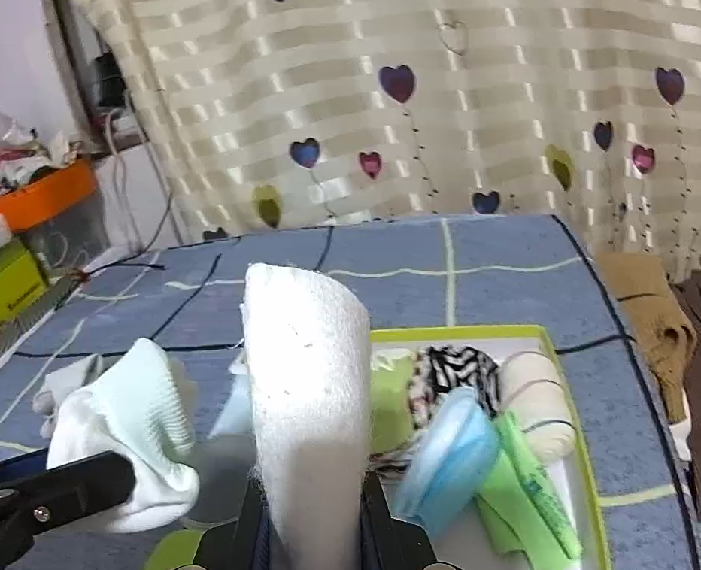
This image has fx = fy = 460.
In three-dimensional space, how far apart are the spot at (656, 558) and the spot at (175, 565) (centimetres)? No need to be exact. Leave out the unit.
25

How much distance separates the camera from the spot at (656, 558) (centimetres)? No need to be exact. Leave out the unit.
17

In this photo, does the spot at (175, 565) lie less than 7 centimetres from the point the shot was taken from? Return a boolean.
False

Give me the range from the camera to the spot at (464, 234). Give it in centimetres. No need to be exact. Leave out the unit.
56

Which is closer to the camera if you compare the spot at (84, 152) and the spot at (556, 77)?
spot at (556, 77)

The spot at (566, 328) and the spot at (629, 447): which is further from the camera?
spot at (566, 328)

